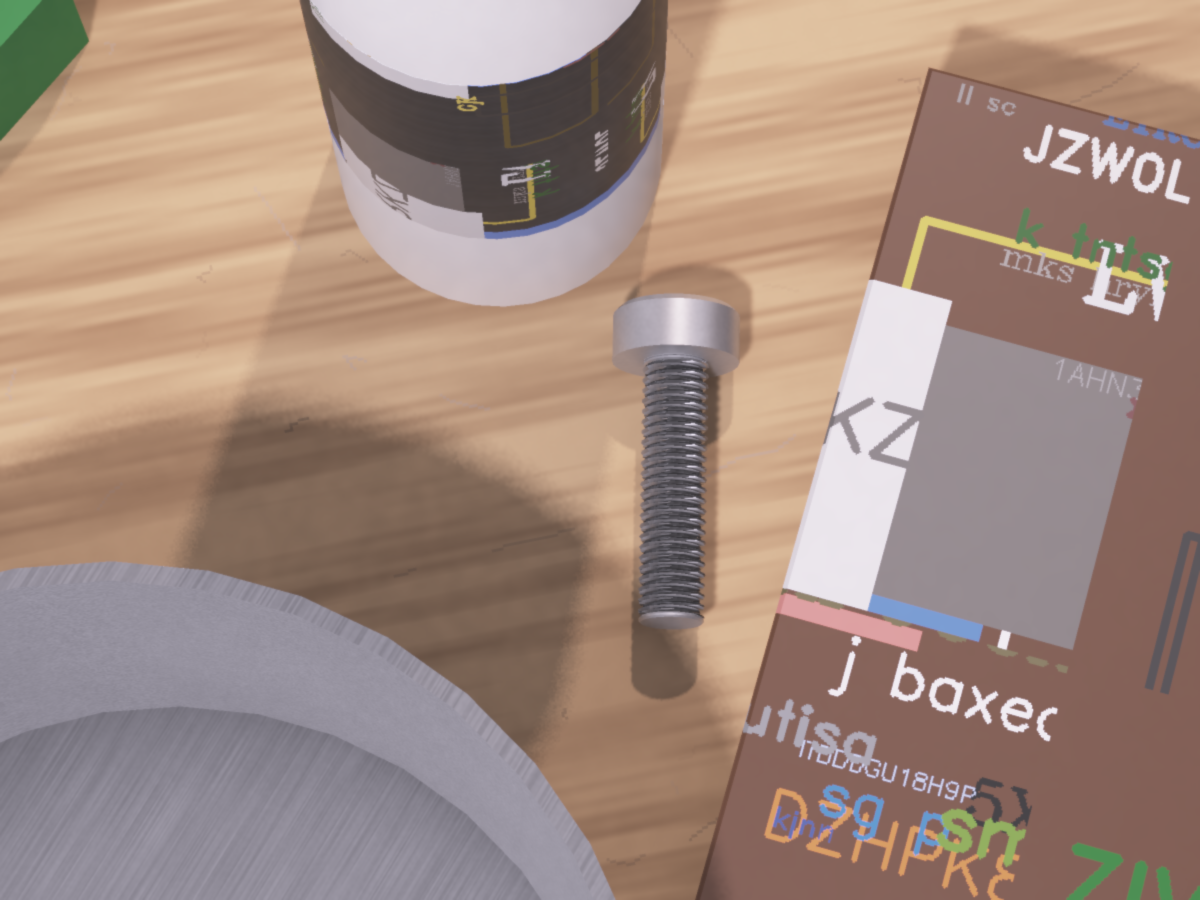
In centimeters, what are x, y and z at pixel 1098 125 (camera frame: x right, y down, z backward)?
(8.7, -5.7, -62.2)

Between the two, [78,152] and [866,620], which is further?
[78,152]

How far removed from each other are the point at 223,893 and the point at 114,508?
74 millimetres

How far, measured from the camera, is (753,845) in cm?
59.1

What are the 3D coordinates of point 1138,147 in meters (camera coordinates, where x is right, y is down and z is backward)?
(0.094, -0.053, -0.621)

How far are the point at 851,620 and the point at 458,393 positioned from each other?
9.3cm

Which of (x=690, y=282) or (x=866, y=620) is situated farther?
(x=690, y=282)

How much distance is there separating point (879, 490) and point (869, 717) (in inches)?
1.54

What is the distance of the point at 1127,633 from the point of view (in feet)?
1.967

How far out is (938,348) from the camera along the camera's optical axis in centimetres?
61.2

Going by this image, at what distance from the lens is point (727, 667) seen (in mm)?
637

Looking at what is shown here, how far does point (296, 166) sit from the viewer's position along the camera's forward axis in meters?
0.661

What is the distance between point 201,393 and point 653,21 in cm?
13.1

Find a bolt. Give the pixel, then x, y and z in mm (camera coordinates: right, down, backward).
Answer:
(674,439), at (13, -2, -631)

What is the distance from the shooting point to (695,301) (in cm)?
63.1

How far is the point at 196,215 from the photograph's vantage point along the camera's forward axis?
659 mm

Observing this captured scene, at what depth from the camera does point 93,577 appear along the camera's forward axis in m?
0.544
